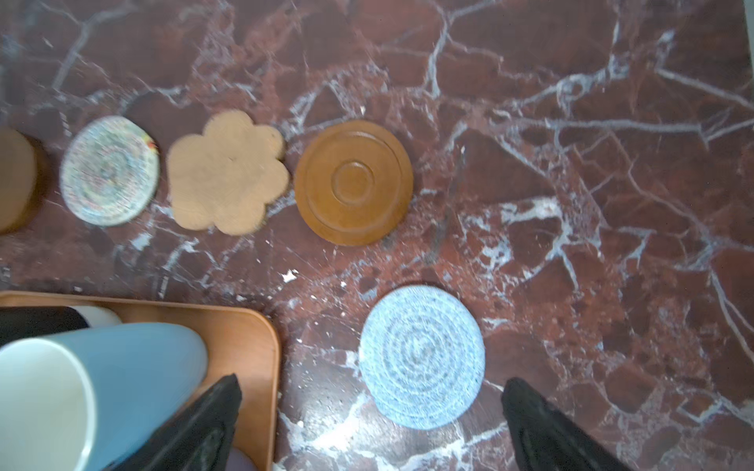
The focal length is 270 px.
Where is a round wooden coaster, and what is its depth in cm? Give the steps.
Position in the image: (354, 174)
Opposite edges: (310, 227), (397, 140)
Apparent span = sqrt((397 - 310)^2 + (227 - 140)^2) = 123 px
True span ≈ 10.8 cm
Depth = focal length * true span / apparent span = 270 * 10.8 / 123 = 23.7 cm
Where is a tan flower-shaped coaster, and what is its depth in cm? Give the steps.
Position in the image: (226, 169)
Opposite edges: (220, 113), (236, 235)
Apparent span = sqrt((236 - 220)^2 + (235 - 113)^2) = 123 px
True span ≈ 11.7 cm
Depth = focal length * true span / apparent span = 270 * 11.7 / 123 = 25.7 cm
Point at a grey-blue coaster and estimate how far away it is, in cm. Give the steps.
Position in the image: (422, 345)
Opposite edges: (366, 383), (478, 328)
Apparent span = sqrt((478 - 366)^2 + (383 - 328)^2) = 125 px
True span ≈ 10.5 cm
Depth = focal length * true span / apparent span = 270 * 10.5 / 125 = 22.7 cm
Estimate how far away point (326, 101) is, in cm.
26.4
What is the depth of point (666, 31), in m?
0.241
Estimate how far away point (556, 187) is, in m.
0.234
